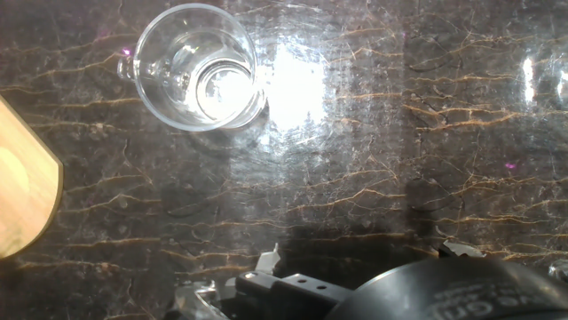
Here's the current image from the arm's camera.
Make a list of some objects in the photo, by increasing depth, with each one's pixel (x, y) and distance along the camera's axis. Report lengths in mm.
wooden board: [31, 176], 418 mm
clear glass mug: [194, 67], 421 mm

